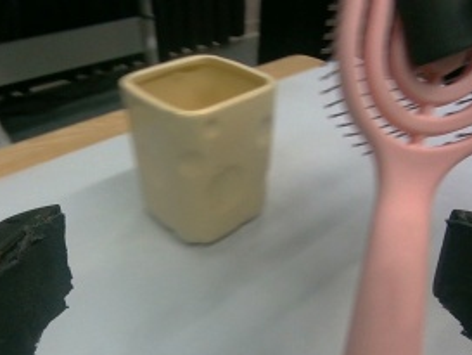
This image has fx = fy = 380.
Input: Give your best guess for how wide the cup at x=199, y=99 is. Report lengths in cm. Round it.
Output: 10 centimetres.
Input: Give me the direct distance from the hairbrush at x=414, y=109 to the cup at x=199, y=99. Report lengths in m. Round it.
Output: 0.19 metres.
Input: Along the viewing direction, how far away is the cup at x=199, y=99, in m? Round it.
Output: 0.30 metres.
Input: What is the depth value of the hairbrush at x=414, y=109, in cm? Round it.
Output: 13 centimetres.
